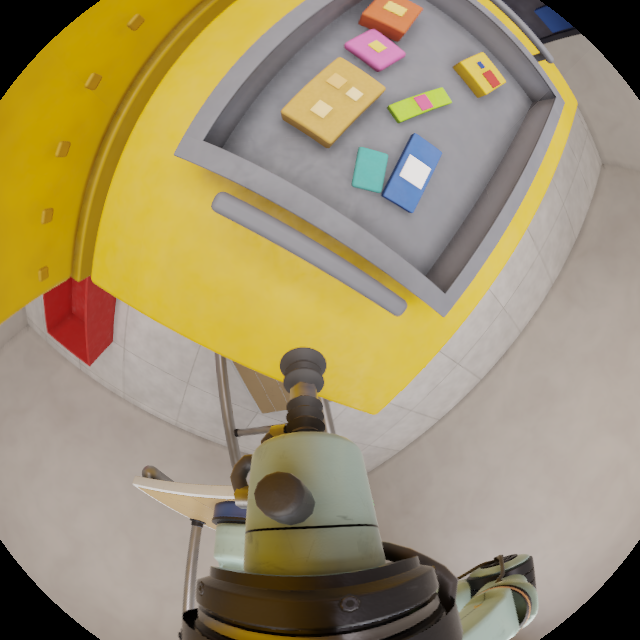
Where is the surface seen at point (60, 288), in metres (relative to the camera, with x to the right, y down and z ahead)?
(-1.699, -0.206, 0.833)

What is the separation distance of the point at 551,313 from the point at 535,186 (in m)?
1.690

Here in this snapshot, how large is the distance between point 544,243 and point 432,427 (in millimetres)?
1897

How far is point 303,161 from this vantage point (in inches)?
11.71

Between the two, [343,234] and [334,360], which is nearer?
[343,234]

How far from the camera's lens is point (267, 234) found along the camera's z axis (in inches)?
9.44

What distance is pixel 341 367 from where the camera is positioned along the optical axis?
50.4 cm

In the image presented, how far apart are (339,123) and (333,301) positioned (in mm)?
301

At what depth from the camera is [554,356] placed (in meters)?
1.118

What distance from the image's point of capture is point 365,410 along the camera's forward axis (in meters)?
0.586

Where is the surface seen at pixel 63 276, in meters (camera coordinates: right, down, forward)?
(-0.623, -0.106, 0.312)

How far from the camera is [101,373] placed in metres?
1.334

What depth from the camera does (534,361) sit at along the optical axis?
1.274 m

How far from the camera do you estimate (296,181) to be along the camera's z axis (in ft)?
1.024

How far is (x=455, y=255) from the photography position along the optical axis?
34.7 cm

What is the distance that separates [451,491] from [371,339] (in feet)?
6.257

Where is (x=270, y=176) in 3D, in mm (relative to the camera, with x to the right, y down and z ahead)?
(-59, -170, 237)

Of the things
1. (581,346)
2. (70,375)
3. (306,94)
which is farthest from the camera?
(70,375)

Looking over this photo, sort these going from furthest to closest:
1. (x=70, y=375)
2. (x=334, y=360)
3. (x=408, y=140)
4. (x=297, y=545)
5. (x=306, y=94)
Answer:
(x=70, y=375)
(x=334, y=360)
(x=408, y=140)
(x=306, y=94)
(x=297, y=545)

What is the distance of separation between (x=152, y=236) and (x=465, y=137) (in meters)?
0.602

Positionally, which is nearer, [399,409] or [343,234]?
[343,234]

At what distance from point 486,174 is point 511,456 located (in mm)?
1855

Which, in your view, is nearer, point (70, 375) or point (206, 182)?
point (206, 182)
